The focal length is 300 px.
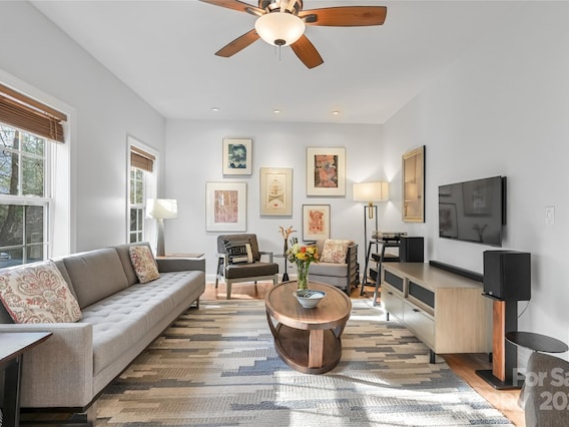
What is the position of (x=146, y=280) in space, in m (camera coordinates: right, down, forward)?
(-1.47, 0.71, 3.29)

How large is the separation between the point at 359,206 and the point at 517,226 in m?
3.20

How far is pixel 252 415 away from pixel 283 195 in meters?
3.87

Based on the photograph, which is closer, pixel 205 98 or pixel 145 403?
pixel 145 403

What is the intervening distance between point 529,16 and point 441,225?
1.92 metres

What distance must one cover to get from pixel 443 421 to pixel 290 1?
2681 millimetres

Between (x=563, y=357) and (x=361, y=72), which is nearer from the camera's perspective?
(x=563, y=357)

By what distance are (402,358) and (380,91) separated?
3172 millimetres

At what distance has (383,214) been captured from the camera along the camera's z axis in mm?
5296

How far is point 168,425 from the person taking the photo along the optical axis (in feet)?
5.63

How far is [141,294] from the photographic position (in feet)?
9.19

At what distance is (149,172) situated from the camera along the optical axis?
491 cm

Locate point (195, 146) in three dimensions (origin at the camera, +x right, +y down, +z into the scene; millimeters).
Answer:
(-1544, -1167, 5348)

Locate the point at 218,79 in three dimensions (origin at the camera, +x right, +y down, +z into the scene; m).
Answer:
(-0.78, -1.61, 3.66)

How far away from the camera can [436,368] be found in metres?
2.30

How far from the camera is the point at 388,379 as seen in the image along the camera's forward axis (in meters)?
2.14

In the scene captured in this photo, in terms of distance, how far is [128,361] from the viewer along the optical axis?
207 cm

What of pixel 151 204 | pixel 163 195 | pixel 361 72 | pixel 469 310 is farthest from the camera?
pixel 163 195

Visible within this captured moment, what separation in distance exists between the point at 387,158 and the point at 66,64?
4477 millimetres

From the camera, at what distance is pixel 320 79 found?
3574mm

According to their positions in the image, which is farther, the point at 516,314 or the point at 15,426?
the point at 516,314

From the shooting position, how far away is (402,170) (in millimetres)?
4502

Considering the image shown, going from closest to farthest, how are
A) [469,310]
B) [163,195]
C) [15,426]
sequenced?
1. [15,426]
2. [469,310]
3. [163,195]
